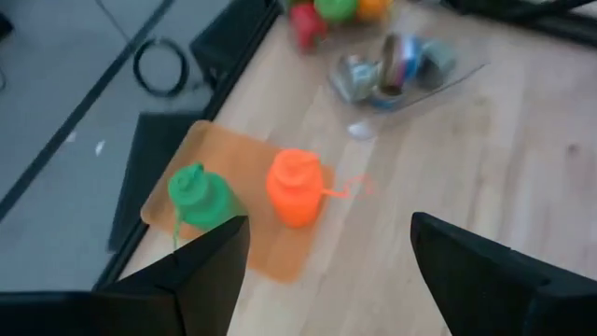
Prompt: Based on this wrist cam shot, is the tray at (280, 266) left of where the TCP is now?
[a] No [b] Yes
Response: [b] Yes

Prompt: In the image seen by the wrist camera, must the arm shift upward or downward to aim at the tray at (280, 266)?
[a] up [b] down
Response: [b] down

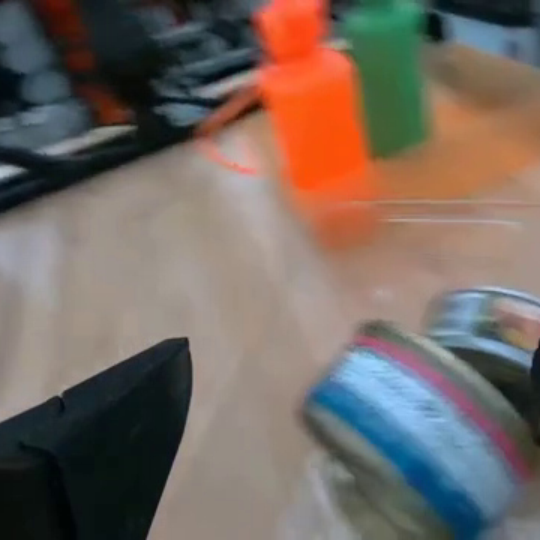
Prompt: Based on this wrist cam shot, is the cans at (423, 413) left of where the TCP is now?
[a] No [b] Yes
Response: [a] No

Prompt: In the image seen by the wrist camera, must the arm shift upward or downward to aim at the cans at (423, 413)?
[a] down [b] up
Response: [a] down

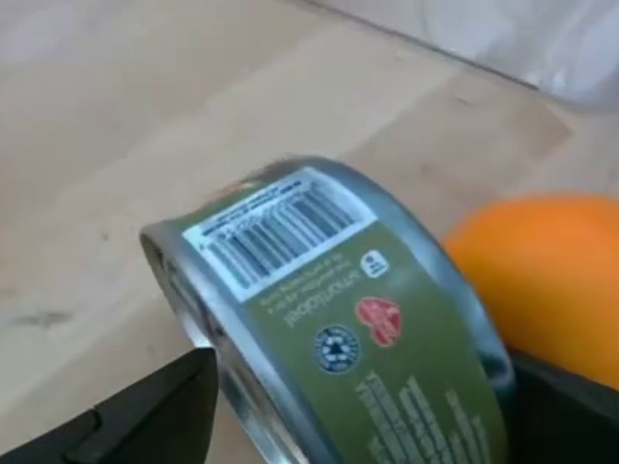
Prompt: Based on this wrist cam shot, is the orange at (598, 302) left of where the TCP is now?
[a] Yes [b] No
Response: [b] No

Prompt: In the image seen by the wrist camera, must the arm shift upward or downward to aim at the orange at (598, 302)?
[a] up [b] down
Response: [a] up

